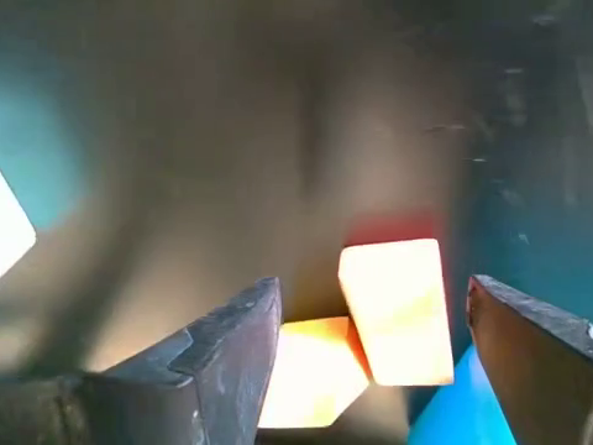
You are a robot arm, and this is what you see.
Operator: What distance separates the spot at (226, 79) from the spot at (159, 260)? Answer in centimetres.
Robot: ~8.4 cm
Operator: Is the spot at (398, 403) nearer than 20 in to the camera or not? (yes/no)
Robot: yes
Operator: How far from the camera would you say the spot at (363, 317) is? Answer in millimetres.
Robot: ~144 mm
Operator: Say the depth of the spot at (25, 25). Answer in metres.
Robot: ~0.113 m
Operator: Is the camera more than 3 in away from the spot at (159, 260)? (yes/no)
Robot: yes
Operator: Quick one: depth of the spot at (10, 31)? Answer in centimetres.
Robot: ~11.5 cm
